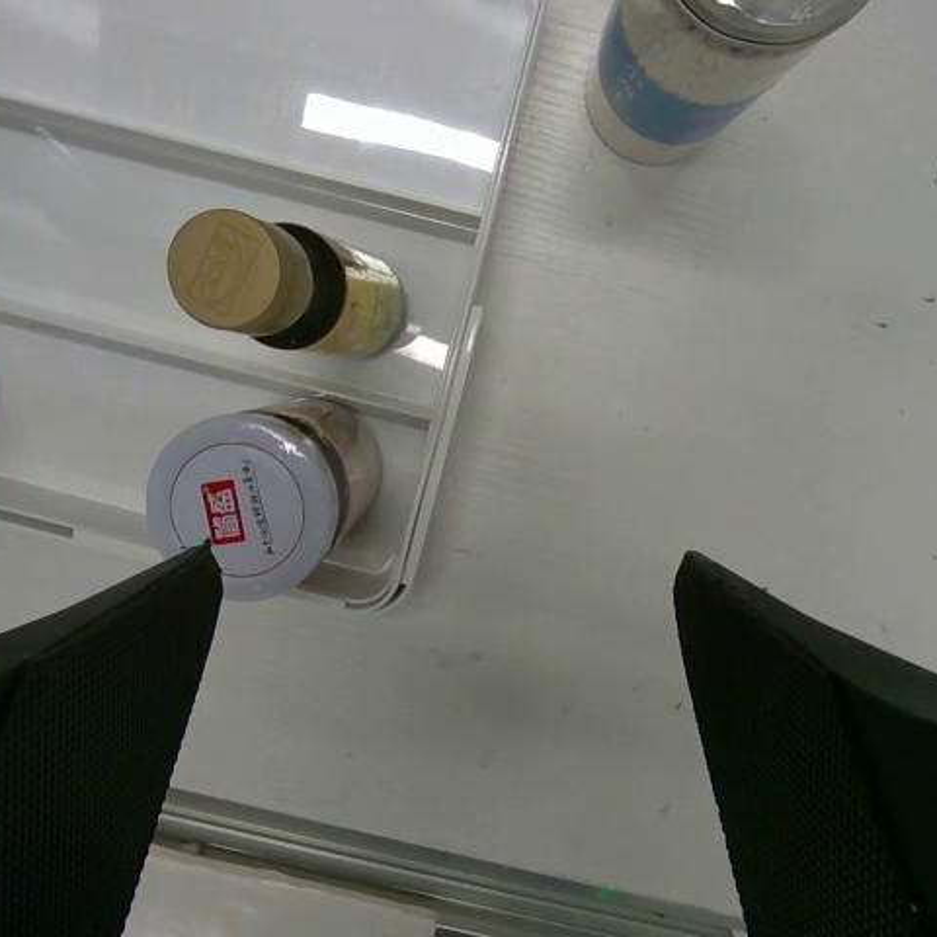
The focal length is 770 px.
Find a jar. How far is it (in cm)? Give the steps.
Pixel: (274, 483)
Endpoints: (194, 424), (331, 549)
Span in pixels = √((331 − 194)² + (549 − 424)²) = 185 px
Physical span ≈ 5.9 cm
Depth = focal length × physical span / span in pixels = 770 × 5.9 / 185 = 24.6 cm
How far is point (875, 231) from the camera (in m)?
0.322
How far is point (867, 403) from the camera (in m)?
0.335
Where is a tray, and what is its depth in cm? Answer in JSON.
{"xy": [40, 141], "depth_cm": 32.0}
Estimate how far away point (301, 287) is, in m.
0.192
